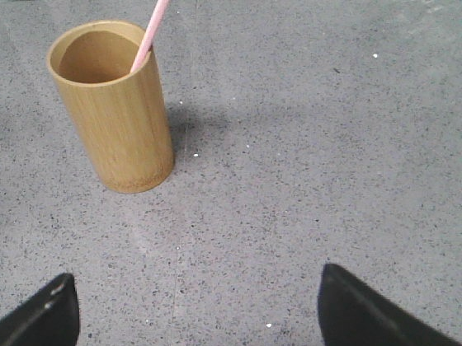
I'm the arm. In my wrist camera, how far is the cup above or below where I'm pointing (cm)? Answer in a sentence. I'd say 2.3 cm up.
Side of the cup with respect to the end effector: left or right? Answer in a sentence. Pretty sure it's left.
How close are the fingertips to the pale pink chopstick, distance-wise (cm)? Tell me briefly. About 21.9 cm from the pale pink chopstick.
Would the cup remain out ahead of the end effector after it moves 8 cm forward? Yes.
